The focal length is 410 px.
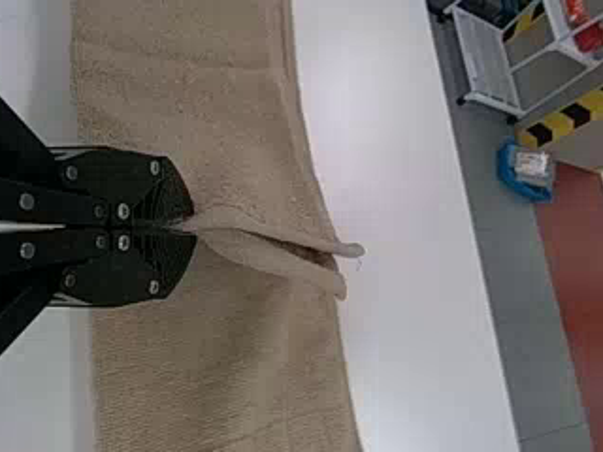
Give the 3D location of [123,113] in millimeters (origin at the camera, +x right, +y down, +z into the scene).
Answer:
(-122, -78, 291)

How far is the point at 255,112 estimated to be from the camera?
1.097 feet

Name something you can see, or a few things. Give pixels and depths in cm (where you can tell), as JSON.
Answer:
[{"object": "red floor band", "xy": [577, 274]}, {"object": "white bench", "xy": [398, 234], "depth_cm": 39.0}, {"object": "blue container", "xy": [509, 177], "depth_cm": 182.9}, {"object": "tan towel", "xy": [181, 375], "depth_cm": 25.5}, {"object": "white wire rack", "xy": [488, 64]}]

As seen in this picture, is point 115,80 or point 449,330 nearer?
point 115,80

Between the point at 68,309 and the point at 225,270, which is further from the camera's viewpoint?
the point at 225,270

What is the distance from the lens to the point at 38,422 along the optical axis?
0.229m

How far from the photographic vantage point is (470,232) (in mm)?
438

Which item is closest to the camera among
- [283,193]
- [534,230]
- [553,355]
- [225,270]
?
[225,270]

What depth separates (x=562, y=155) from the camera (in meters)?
2.138

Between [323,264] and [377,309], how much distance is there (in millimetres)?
78

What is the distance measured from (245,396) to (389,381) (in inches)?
5.24

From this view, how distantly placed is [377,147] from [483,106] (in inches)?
74.13

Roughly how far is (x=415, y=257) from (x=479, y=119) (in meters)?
1.825

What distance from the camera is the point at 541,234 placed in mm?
1901

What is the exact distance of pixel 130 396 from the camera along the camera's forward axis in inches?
9.53

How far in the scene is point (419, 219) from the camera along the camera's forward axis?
1.339 feet

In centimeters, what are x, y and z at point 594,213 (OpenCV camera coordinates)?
(169.4, -7.1, 222.9)

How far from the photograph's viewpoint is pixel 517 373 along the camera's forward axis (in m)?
1.539
